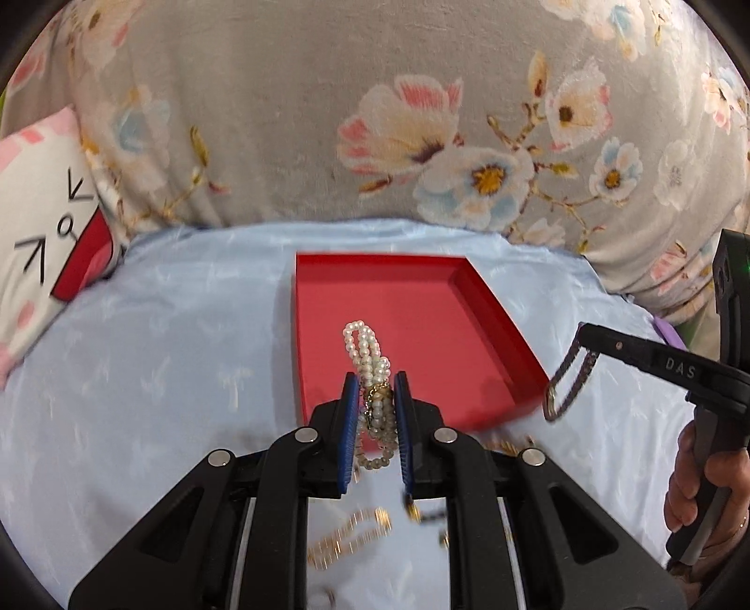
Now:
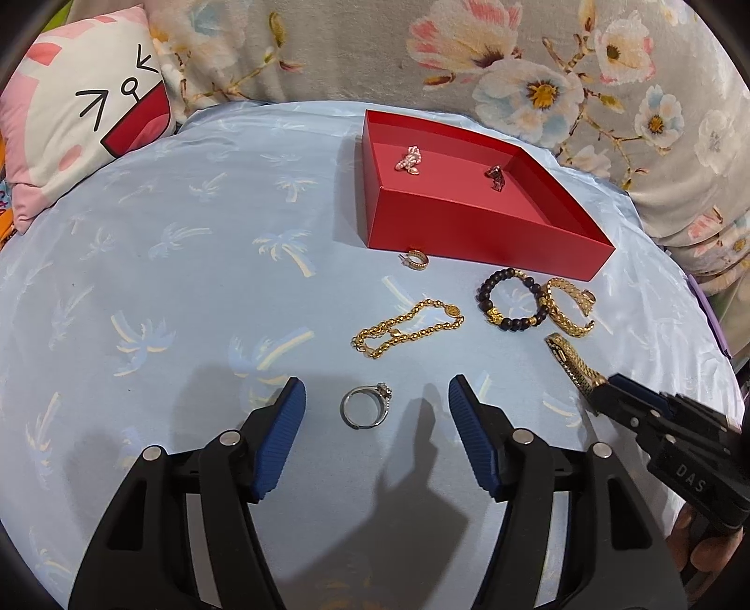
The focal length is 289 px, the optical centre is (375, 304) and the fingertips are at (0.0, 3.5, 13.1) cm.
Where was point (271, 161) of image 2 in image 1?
[208, 336]
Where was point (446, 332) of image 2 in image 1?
[377, 539]
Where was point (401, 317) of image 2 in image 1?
[339, 534]
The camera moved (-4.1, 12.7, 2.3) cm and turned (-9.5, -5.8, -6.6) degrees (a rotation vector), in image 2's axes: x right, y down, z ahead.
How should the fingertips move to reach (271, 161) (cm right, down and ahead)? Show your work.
Same point in image 1: (208, 336)
Lens distortion: too large to triangulate
Depth ~ 27.7 cm
Right of the camera ~ -11.5 cm
Down from the camera ~ -15.8 cm
From the fingertips = (right, down, depth) - fingertips = (-11.5, -15.8, 27.7) - (0.0, 3.5, 13.1) = (-11.5, -19.3, 14.6) cm
Would closing now pinch that exact spot? no
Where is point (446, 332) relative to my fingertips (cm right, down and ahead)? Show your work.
Same point in image 1: (377, 539)
Lens distortion: too large to triangulate
Depth ~ 16.4 cm
Right of the camera = (x - centre x) * depth / focal length = (446 - 375) * 16.4 / 289 = 4.0 cm
Down from the camera = (y - centre y) * depth / focal length = (332 - 304) * 16.4 / 289 = 1.6 cm
From the fingertips = (right, down, depth) - fingertips = (4.0, 1.6, 16.4) - (0.0, 3.5, 13.1) = (4.0, -1.9, 3.3) cm
Would closing now pinch that exact spot? no
